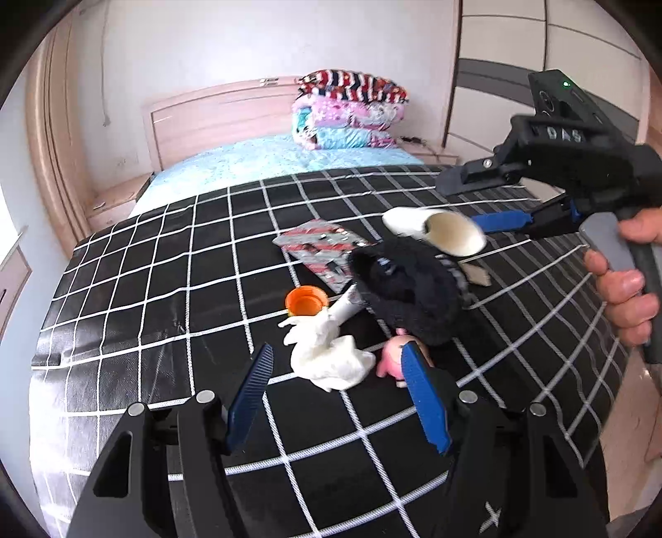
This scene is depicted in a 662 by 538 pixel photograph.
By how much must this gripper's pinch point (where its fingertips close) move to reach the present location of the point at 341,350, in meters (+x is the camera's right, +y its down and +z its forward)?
(0.002, 0.003, 0.010)

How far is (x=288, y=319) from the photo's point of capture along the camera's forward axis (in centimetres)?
17.4

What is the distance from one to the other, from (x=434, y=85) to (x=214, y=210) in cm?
216.9

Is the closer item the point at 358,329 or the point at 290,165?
the point at 358,329

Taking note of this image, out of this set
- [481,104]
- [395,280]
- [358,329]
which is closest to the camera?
[395,280]

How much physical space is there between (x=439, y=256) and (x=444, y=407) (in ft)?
0.299

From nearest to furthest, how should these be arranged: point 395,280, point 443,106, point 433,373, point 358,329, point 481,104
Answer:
point 433,373, point 395,280, point 358,329, point 481,104, point 443,106

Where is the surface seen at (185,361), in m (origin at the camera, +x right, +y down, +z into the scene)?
(-0.106, 0.054, 0.148)

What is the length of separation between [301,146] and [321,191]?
1252 mm

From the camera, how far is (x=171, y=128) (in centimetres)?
116.5

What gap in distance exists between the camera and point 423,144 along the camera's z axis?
5.813ft

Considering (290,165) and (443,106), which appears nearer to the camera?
(290,165)

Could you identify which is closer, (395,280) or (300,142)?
(395,280)

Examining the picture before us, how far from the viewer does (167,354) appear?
149mm

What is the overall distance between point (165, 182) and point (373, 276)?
4.701 ft

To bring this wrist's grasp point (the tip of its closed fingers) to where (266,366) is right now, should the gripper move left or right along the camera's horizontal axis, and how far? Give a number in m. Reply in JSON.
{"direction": "left", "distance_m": 0.030}

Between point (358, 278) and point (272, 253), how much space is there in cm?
10.9

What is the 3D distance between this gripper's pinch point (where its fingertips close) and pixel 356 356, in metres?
0.014

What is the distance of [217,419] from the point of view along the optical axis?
66 millimetres

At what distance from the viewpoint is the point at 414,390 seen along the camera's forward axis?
0.312 feet

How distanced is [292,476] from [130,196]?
5.452ft

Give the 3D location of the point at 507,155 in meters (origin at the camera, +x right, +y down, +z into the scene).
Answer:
(0.089, -0.067, 0.099)

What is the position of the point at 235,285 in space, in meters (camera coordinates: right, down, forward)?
(-0.085, 0.002, 0.199)

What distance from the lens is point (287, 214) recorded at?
274 mm

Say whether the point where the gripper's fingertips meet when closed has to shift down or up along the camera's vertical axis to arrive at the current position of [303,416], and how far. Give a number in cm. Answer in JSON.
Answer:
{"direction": "down", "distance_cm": 4.3}

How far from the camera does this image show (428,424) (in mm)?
76

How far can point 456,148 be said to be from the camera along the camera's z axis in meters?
1.819
